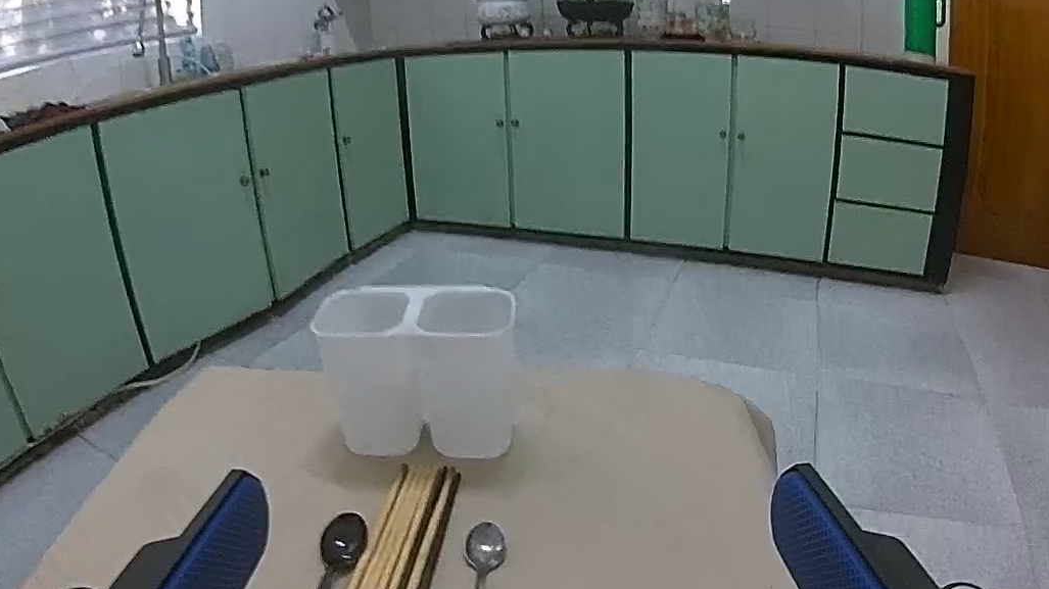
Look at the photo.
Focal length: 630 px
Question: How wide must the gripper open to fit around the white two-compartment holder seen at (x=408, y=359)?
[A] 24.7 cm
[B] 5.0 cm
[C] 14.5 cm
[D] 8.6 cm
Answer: C

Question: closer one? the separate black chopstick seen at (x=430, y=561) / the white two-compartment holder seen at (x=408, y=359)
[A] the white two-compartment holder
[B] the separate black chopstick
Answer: B

